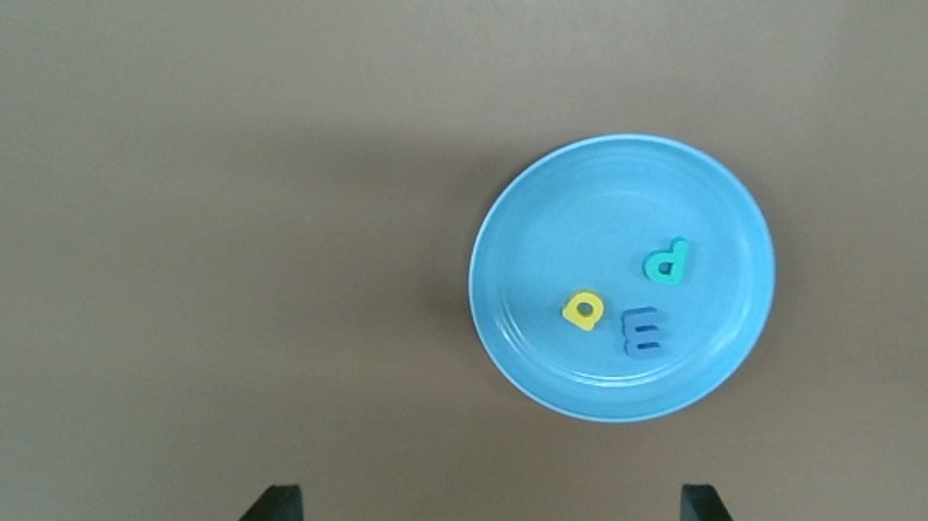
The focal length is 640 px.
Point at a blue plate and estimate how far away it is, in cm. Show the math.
Pixel: (622, 262)
Endpoints: (470, 277), (773, 277)
Apparent size = 773 - 470 = 303 px
Actual size ≈ 19.6 cm
Distance = focal length * actual size / apparent size = 640 * 19.6 / 303 = 41.4 cm
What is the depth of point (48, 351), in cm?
44.7
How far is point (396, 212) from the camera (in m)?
0.42
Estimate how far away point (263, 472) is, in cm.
47.9
